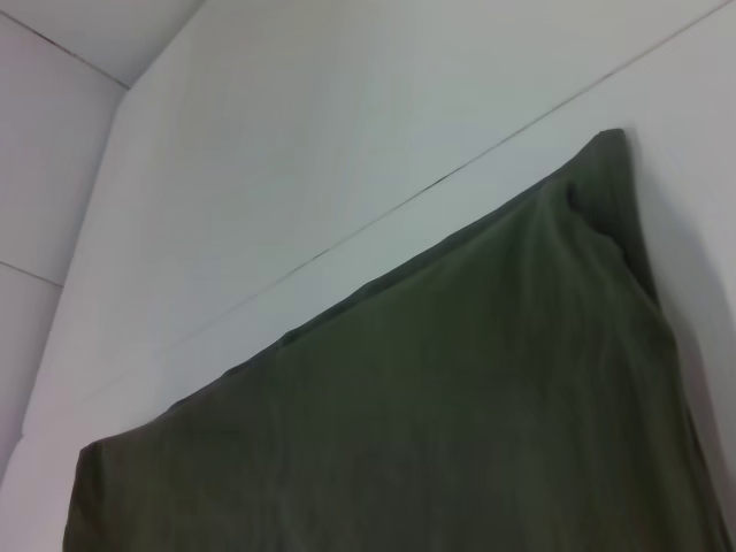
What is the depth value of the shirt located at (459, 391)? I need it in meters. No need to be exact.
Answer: 0.34 meters
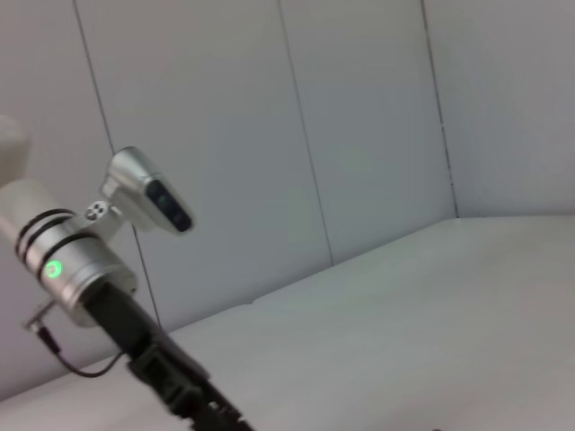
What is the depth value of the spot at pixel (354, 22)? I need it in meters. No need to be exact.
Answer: 1.16 meters
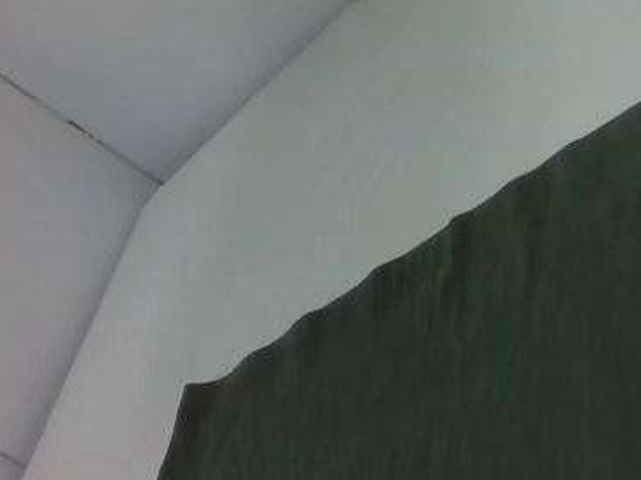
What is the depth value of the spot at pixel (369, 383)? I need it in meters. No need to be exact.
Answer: 0.55 meters
